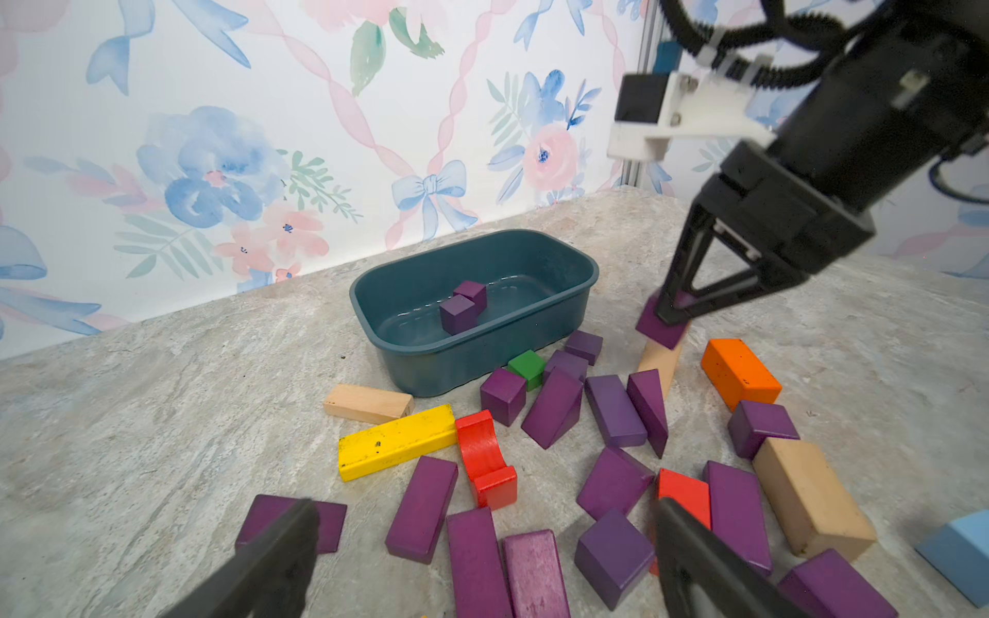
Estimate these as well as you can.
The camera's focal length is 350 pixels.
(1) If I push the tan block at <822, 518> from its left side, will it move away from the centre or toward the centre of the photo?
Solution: Away from the centre
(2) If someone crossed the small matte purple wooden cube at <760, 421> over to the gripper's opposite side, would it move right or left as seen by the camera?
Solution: Left
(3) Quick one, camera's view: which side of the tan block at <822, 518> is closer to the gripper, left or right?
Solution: Left
